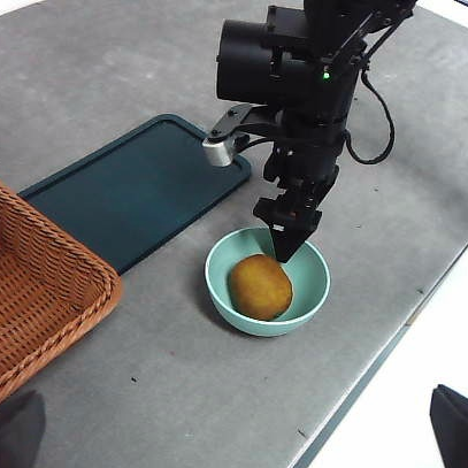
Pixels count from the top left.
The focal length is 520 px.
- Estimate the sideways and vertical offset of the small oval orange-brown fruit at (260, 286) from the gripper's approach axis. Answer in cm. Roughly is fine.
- Move the gripper 2 cm right and 11 cm down.
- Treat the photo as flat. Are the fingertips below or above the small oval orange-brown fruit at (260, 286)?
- The fingertips appear below the small oval orange-brown fruit at (260, 286) in the photo.
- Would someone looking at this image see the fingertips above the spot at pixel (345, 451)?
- Yes.
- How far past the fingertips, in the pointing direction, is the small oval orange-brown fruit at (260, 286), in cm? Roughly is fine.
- 36 cm forward.
